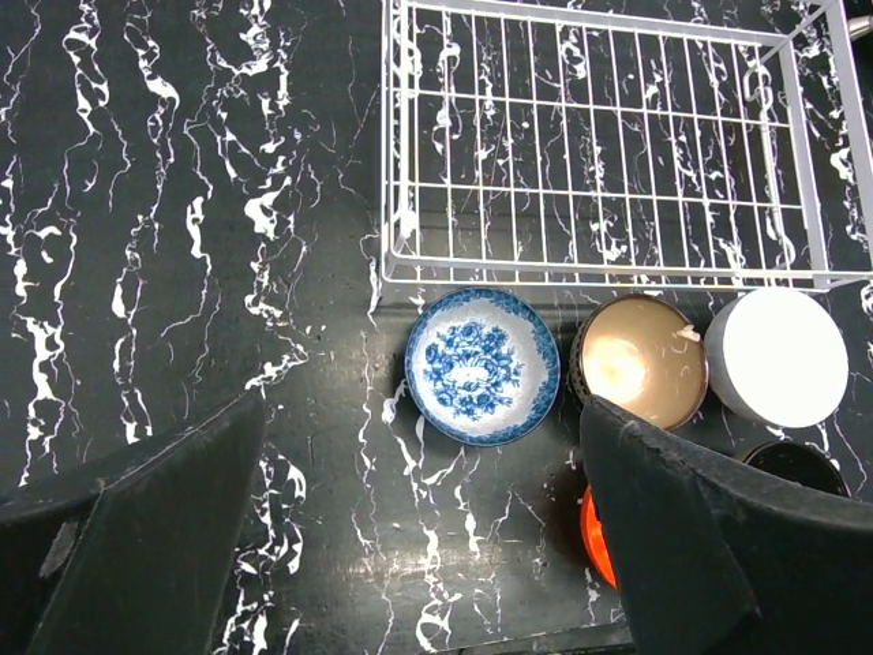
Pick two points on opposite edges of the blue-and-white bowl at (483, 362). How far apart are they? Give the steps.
Real span ≈ 11.8 cm
Edge pixels: (482, 288), (482, 444)
Span in pixels = 444 - 288 = 156 px
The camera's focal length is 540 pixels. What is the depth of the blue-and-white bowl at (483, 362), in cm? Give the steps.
Depth = focal length * real span / span in pixels = 540 * 11.8 / 156 = 40.8 cm
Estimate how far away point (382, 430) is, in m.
0.427
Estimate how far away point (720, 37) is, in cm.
52.2
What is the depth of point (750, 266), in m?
0.523
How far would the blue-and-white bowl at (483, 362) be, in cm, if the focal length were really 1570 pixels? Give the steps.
Depth = focal length * real span / span in pixels = 1570 * 11.8 / 156 = 118.8 cm
